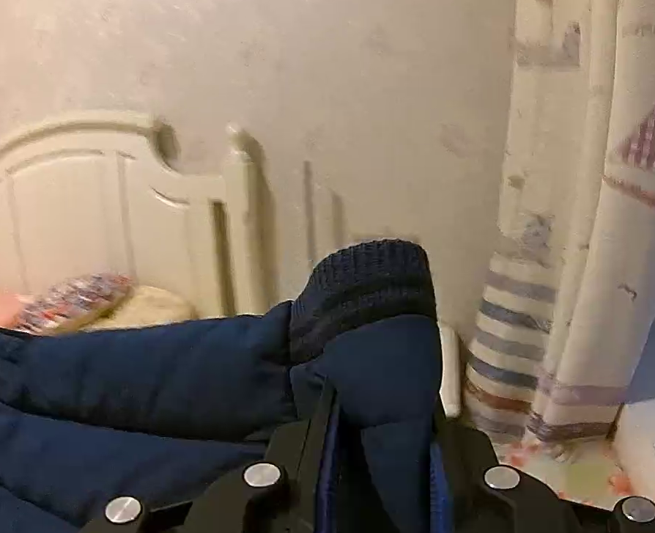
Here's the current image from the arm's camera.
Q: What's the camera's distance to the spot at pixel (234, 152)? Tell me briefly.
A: The spot at pixel (234, 152) lies at roughly 1163 millimeters from the camera.
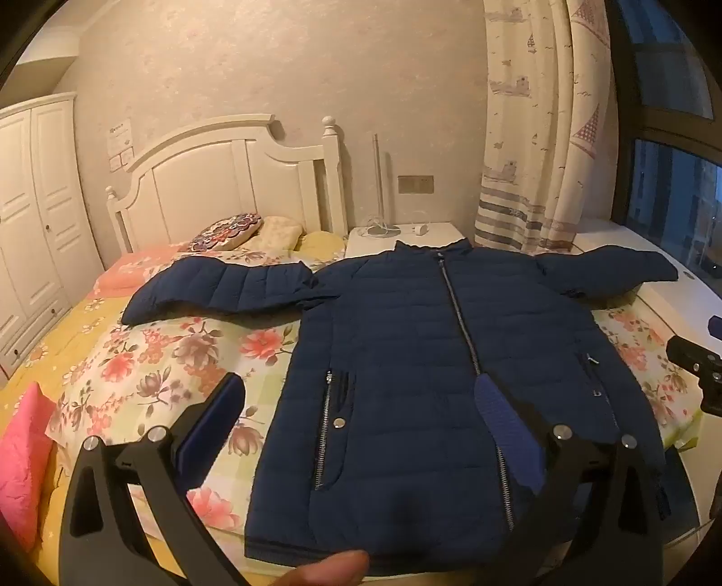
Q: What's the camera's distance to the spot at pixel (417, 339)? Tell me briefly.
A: The spot at pixel (417, 339) lies at roughly 411 millimeters from the camera.
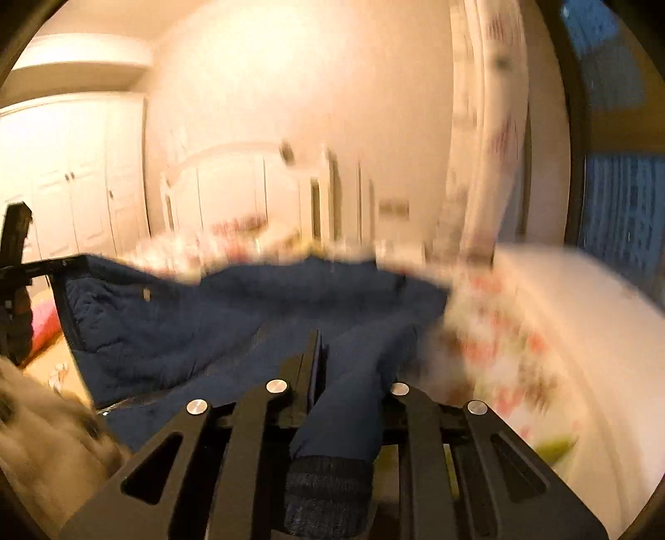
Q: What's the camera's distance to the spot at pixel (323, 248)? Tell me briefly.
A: The spot at pixel (323, 248) lies at roughly 1411 millimeters from the camera.
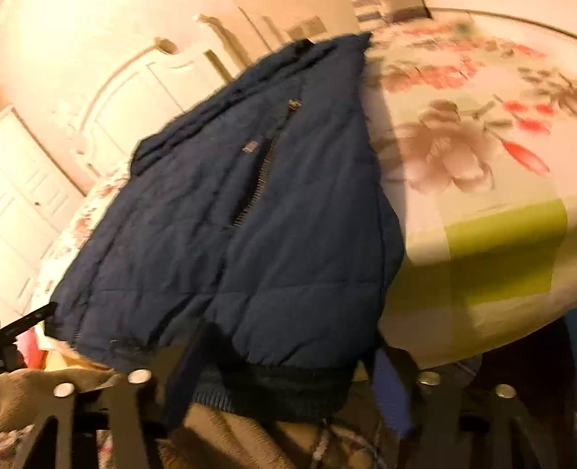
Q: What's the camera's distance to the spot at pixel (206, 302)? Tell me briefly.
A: The spot at pixel (206, 302) lies at roughly 120 millimeters from the camera.
